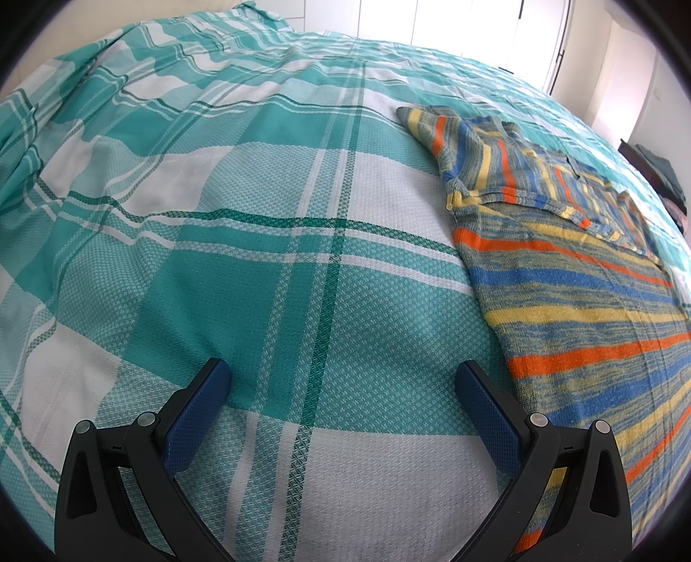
[request] So is the teal-and-white plaid bedspread at (242, 241) further from the camera than 7cm, would you say?
A: Yes B: No
[reply] A
[request] What's the distance to point (494, 82) from the camera position?
A: 12cm B: 54cm C: 112cm D: 26cm
[reply] B
[request] Point (362, 119) or point (149, 410): which one is nearer the camera?
A: point (149, 410) B: point (362, 119)
[reply] A
[request] Looking at this photo, is point (359, 297) or point (226, 146) farther from where the picture was taken?
A: point (226, 146) B: point (359, 297)
[reply] A
[request] If I'm looking through this camera, how far away is point (540, 363)?
A: 3cm B: 9cm C: 5cm
[reply] B
[request] Say the depth of point (314, 59).
A: 66cm B: 37cm
[reply] B
[request] Compute the norm of the vector from point (362, 119) to point (314, 59).
A: 34cm B: 94cm C: 21cm D: 56cm
[reply] A
